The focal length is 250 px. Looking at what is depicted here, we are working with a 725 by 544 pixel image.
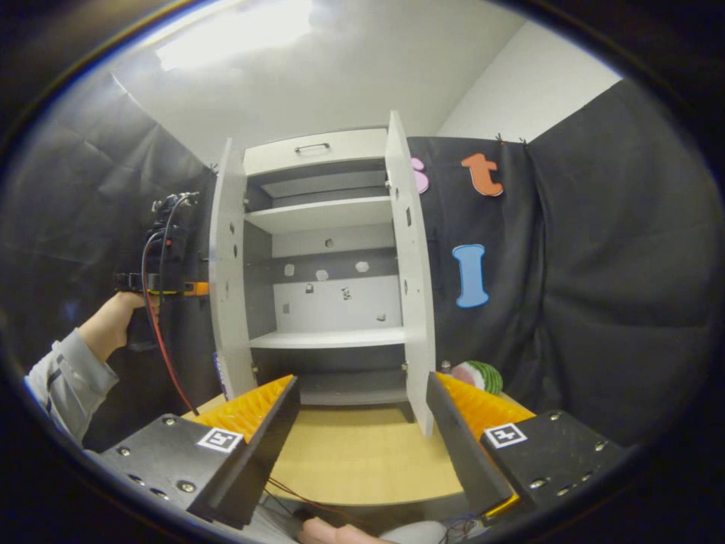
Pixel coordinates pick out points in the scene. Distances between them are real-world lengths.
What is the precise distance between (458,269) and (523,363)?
678 mm

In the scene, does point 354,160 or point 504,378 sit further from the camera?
point 504,378

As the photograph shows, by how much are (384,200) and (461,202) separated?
50.9 cm

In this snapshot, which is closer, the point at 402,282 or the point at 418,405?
the point at 418,405

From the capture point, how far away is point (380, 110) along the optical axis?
1.750 m

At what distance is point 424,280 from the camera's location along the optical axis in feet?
1.291

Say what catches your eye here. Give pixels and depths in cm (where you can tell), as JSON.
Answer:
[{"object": "grey sleeve", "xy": [64, 378]}, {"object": "red wire", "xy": [160, 341]}, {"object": "wooden table", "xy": [359, 462], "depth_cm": 42.6}, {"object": "shoe cabinet", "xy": [322, 272], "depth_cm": 94.6}]

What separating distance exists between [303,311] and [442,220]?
73.6 centimetres

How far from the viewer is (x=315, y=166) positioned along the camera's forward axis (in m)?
0.691

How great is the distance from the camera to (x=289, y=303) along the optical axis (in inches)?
37.32

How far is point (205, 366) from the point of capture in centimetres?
83.2

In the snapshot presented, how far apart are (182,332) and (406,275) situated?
892mm

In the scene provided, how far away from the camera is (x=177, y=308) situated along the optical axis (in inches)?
29.50

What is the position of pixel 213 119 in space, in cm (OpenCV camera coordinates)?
(-129.2, -152.8, 139.5)

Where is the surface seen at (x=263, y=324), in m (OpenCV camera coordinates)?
(-0.358, 0.215, 0.809)

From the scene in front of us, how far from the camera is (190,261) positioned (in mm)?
840

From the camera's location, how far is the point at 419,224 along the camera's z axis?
404 millimetres

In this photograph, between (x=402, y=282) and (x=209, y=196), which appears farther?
(x=209, y=196)
